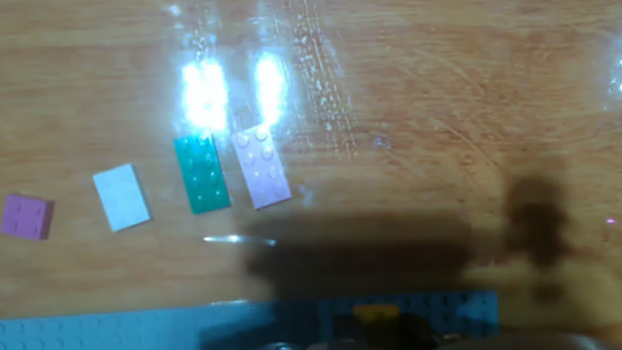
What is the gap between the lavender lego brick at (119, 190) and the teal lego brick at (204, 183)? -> 1.7 cm
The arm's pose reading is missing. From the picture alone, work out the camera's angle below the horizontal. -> 85°
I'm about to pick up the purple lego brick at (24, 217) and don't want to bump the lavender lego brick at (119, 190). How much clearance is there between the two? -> 2.0 cm
